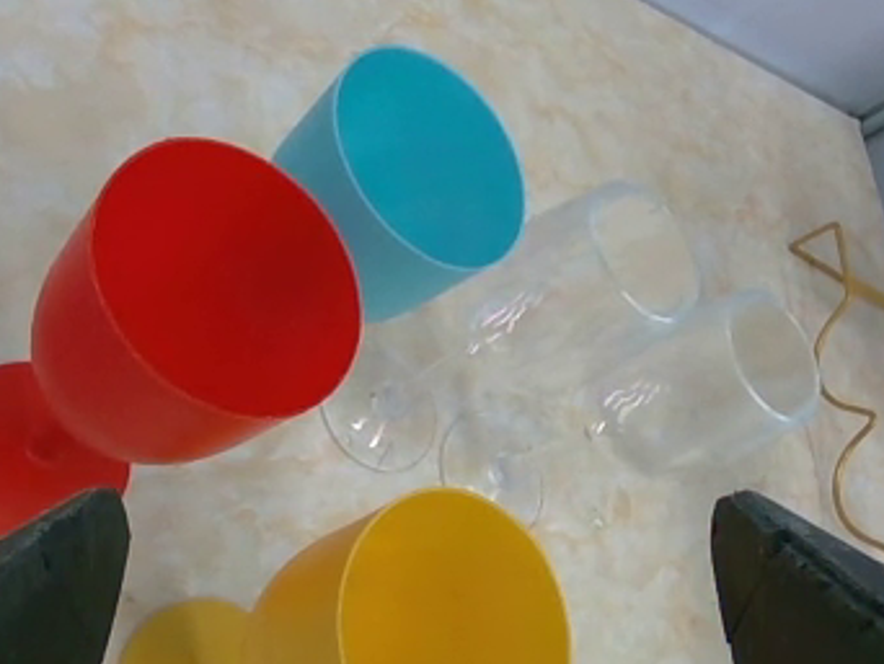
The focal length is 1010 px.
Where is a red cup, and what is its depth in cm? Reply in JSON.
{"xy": [197, 319], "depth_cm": 33.0}
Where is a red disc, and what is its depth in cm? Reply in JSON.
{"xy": [14, 463], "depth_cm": 38.2}
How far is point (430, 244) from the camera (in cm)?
38.1
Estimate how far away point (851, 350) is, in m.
0.813
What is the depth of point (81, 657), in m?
0.132
